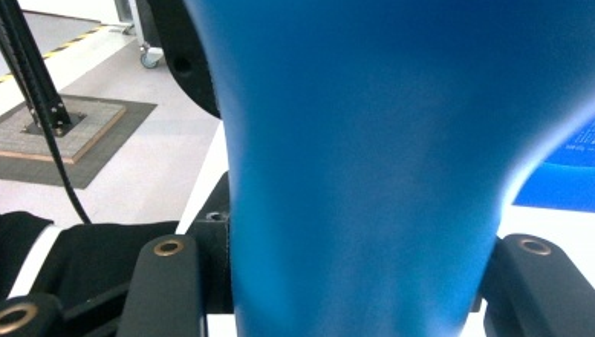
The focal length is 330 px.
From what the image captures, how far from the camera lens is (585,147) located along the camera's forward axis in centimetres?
22.0

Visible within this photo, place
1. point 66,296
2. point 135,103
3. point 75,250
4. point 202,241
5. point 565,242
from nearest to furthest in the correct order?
point 202,241
point 565,242
point 66,296
point 75,250
point 135,103

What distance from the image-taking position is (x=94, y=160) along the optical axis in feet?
4.36

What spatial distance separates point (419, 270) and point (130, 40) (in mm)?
2817

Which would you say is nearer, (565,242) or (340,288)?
(340,288)

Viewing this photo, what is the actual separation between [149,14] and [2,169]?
124.3 cm

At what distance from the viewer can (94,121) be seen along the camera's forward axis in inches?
59.61

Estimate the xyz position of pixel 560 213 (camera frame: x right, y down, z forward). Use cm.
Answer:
(19.9, 3.4, 24.8)

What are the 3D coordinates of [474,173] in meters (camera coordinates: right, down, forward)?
(0.027, 0.001, 0.051)

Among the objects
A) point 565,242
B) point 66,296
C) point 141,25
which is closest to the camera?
point 565,242

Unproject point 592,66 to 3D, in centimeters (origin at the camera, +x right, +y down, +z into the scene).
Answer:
(3.7, -1.3, 4.1)

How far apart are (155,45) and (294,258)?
2371 mm

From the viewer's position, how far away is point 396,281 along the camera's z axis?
0.06m

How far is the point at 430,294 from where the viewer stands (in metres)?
0.07

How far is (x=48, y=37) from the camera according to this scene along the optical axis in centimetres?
242.0

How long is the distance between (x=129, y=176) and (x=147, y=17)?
48.85 inches

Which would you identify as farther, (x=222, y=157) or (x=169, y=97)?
(x=169, y=97)

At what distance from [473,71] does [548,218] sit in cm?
26.5

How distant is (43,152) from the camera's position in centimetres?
128.9

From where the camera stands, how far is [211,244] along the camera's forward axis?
8.0 centimetres

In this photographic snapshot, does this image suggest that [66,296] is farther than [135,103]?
No

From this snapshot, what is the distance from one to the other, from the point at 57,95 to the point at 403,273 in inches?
67.19

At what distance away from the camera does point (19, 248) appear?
28.3 centimetres
